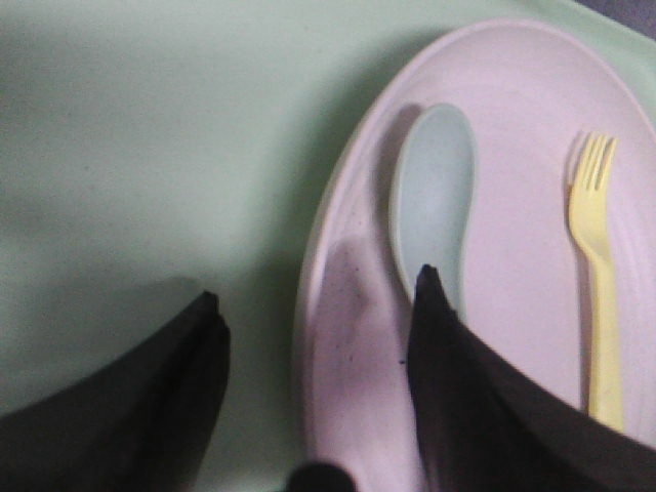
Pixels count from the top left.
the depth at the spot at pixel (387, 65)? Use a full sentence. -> In this image, the depth of the spot at pixel (387, 65) is roughly 0.176 meters.
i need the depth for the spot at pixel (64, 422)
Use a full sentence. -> The distance from the camera to the spot at pixel (64, 422) comes out to 0.068 meters.
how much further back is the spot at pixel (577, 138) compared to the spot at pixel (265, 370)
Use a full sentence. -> The spot at pixel (577, 138) is more remote from the camera than the spot at pixel (265, 370) by 0.090 meters.
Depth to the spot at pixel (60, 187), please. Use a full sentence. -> The scene depth at the spot at pixel (60, 187) is 0.113 meters.
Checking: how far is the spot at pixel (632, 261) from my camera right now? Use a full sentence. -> The camera is separated from the spot at pixel (632, 261) by 0.251 meters.
